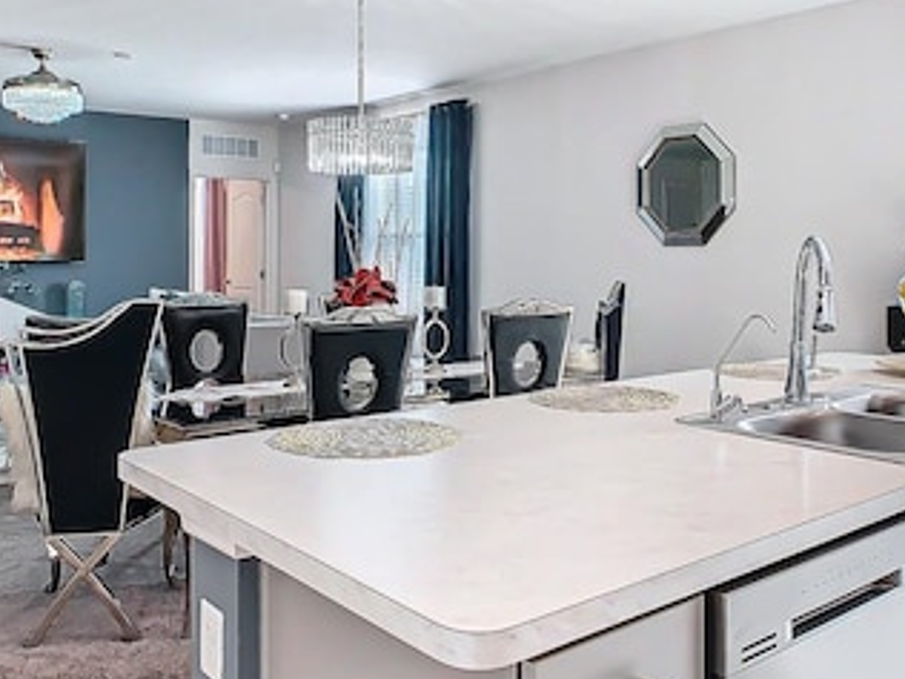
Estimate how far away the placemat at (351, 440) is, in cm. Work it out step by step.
Endpoints: (269, 444), (457, 433)
Real size ≈ 36.8 cm
Size in pixels = √((457 − 269)² + (444 − 433)²) = 188 px
Focal length ≈ 890 px
Depth = focal length × real size ÷ size in pixels = 890 × 36.8 ÷ 188 = 174.2 cm
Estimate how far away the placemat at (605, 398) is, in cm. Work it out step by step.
Endpoints: (532, 398), (678, 398)
Real size ≈ 36.6 cm
Size in pixels = 678 − 532 = 146 px
Depth = focal length × real size ÷ size in pixels = 890 × 36.6 ÷ 146 = 223.1 cm
